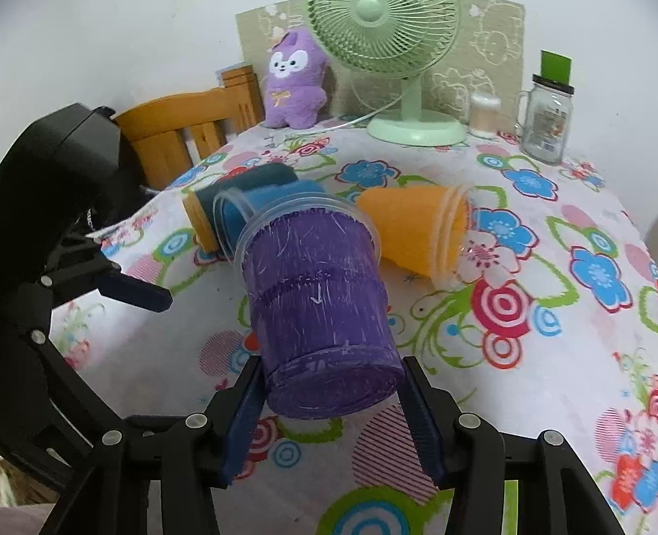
The camera sees the wooden chair near (175, 129) at a depth of 726 mm.
The vector from the small container near (484, 114) to the purple plastic cup near (318, 310) has a length of 505 mm.
Pixel (306, 72) appears at a camera distance of 475 mm.
Comparing the purple plush toy near (294, 88) and the green fan near (398, 54), the more distant object is the purple plush toy.
In the real scene, the green fan near (398, 54) and pixel (171, 190) are separated by 389 mm, point to point.
Straight-line distance, the purple plush toy near (294, 88) to the wooden chair near (175, 129): 457 mm.
In the depth comparison of pixel (399, 293) and the purple plastic cup near (318, 310), the closer one is the purple plastic cup near (318, 310).
